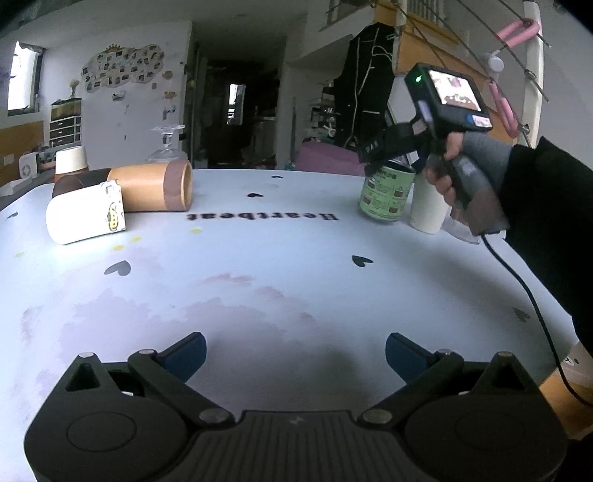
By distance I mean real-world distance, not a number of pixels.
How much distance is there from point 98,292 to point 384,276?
0.891 feet

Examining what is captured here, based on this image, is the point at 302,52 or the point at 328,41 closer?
the point at 328,41

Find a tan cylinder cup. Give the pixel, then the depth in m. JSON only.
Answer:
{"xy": [156, 185], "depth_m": 0.315}

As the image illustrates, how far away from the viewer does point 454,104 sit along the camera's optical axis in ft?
0.631

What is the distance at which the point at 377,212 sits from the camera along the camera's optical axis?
380mm

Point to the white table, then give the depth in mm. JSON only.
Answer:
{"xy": [282, 267], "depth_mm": 265}

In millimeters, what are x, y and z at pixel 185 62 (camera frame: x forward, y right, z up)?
(1984, -1077, 2031)

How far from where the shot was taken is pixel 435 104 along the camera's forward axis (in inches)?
7.55

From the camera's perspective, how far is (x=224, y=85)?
359.5 centimetres

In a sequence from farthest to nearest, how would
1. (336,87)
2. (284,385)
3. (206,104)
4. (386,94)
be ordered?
(206,104) > (336,87) > (386,94) > (284,385)

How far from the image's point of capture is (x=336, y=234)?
35.1 cm

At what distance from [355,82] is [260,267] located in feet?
4.077

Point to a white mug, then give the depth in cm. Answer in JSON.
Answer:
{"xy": [85, 214], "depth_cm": 24.0}

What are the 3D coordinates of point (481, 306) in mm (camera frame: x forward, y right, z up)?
(244, 198, -40)

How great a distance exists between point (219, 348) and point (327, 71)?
9.043ft

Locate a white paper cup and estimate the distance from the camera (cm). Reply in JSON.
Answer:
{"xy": [428, 206], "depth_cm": 38.5}

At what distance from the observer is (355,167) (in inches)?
39.44

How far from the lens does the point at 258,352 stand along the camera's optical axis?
0.560 feet

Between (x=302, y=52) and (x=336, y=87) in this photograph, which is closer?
(x=336, y=87)

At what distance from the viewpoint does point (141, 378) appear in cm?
7.4

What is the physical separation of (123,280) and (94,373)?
169 mm
